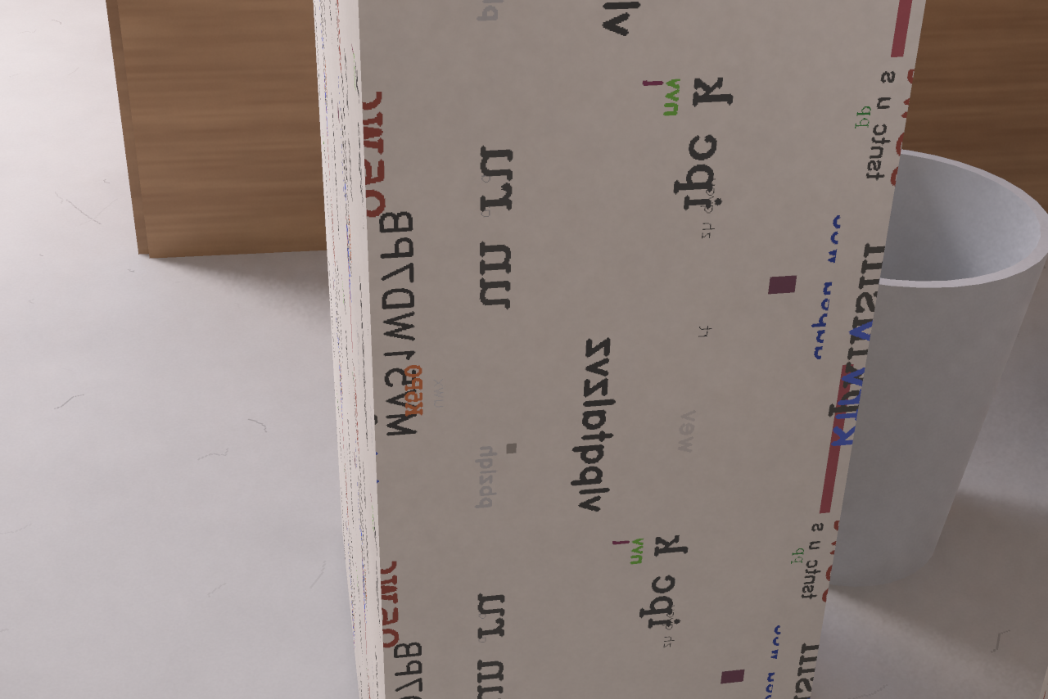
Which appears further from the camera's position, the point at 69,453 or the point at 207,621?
the point at 69,453

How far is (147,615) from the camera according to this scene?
1.177 ft

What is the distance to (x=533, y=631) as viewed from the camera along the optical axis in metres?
0.201

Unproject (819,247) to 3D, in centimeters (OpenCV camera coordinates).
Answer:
(3.6, -1.2, 17.7)

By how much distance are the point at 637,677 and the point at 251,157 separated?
33.2 centimetres

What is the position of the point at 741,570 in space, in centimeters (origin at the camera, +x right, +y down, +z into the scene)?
(3.0, 3.0, 20.2)

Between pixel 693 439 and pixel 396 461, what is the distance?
1.50 inches

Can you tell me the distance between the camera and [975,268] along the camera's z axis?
372 millimetres

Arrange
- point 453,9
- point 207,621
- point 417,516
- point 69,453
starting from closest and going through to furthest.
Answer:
point 453,9 < point 417,516 < point 207,621 < point 69,453

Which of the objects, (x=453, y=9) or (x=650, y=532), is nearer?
(x=453, y=9)

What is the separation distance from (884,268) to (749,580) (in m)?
0.204

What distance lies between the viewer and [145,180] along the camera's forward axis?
501mm

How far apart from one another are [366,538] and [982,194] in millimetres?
207

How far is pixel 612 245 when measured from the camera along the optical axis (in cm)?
17.2

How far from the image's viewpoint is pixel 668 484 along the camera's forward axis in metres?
0.192

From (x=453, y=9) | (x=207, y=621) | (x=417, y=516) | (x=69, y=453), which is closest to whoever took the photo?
(x=453, y=9)

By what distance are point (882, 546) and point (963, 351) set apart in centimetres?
6.1

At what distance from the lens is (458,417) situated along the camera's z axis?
18.1 centimetres

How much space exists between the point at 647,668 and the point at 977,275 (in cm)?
20.0

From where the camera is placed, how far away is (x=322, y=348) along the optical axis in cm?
46.7

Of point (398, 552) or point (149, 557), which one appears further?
point (149, 557)

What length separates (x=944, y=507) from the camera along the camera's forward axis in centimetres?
36.8

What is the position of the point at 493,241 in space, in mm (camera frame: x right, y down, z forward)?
(-4, -12, 169)
